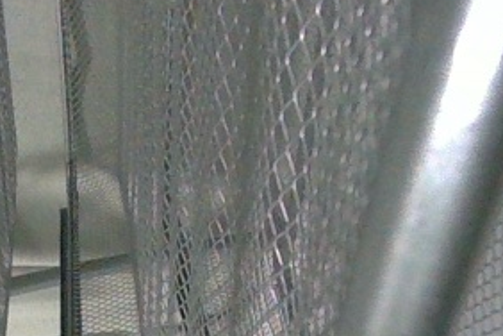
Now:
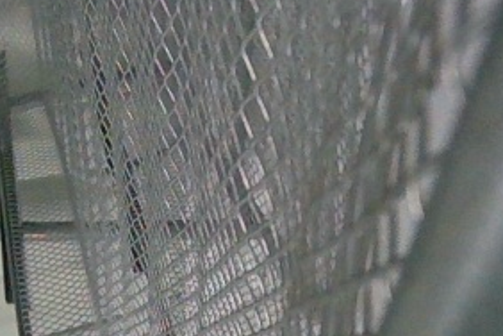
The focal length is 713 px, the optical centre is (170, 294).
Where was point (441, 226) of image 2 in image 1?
moved
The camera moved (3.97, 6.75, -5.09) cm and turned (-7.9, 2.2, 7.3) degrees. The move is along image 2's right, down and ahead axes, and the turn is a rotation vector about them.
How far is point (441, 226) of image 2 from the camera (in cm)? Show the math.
In image 1: it moved, so can't triangulate
Depth ≈ 6.7 cm
